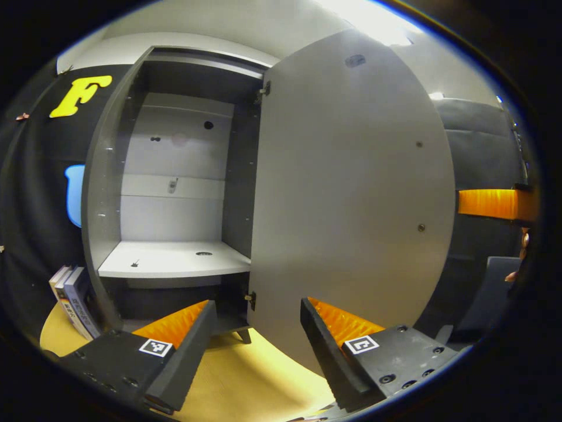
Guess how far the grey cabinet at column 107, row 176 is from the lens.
27.5 centimeters.
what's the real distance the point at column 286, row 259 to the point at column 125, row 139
56.5 centimeters.
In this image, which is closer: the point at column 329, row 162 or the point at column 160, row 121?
The point at column 329, row 162.
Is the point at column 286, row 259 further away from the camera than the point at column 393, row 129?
Yes.
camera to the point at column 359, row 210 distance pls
22.0 centimeters.
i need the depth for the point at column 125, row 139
36.5 centimeters.
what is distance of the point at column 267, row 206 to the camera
38.3 centimeters.
